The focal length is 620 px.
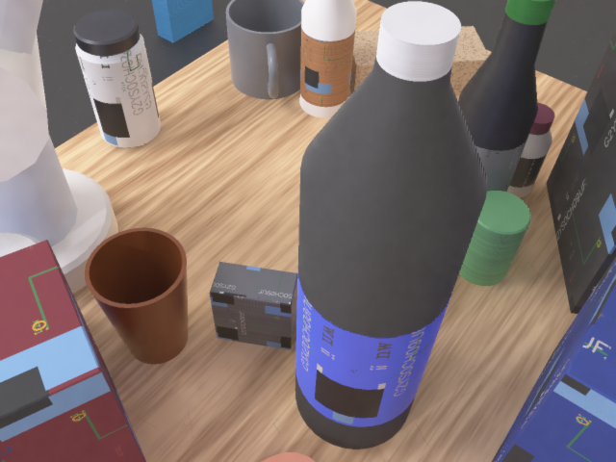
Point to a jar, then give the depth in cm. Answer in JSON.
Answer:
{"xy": [117, 77], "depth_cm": 56.7}

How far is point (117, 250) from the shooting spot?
0.448 metres

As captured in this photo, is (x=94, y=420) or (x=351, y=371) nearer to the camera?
(x=94, y=420)

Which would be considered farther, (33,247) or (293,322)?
(293,322)

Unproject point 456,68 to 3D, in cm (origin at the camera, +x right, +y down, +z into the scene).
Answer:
(16.3, -17.7, 68.0)

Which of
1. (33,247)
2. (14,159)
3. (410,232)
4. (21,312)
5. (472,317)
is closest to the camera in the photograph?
(410,232)

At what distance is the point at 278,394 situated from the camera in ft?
1.537

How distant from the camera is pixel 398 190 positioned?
25.6 centimetres

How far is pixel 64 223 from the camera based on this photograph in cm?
51.0

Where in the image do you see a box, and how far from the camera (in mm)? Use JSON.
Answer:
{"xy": [254, 305], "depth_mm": 451}

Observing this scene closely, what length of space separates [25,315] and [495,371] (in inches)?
13.49

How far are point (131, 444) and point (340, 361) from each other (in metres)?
0.131

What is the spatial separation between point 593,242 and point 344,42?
29.7 cm

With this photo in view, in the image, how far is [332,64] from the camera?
2.051ft

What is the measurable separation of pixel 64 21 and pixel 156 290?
1746 millimetres

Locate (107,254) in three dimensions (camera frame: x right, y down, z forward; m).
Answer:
(-0.143, 0.017, 0.442)

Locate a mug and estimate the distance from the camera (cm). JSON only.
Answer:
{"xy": [265, 46], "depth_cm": 64.4}

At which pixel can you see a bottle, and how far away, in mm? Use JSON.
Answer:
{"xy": [383, 232], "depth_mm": 264}

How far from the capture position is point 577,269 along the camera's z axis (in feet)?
1.698

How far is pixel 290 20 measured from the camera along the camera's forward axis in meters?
0.706

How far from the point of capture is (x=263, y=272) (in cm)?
46.1
